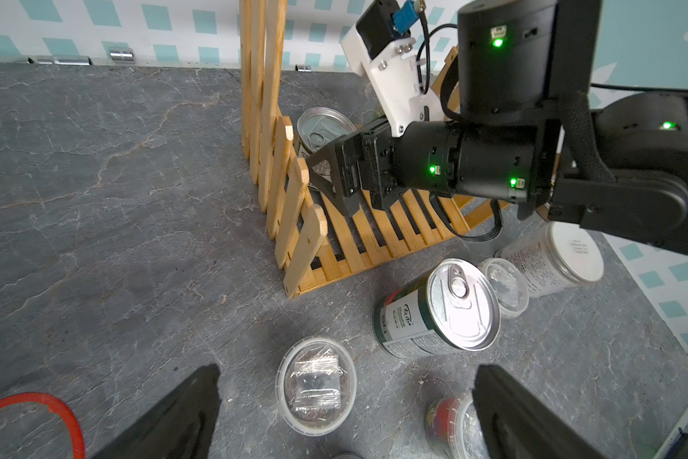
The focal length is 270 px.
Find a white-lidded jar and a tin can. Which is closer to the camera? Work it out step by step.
White-lidded jar: pixel (555, 257), depth ≈ 33.7 cm
Tin can: pixel (440, 315), depth ≈ 22.4 cm
Comparison: 22.4 < 33.7
Closer to the camera: tin can
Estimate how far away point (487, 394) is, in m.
0.09
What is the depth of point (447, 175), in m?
0.21
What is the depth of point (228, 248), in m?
0.31
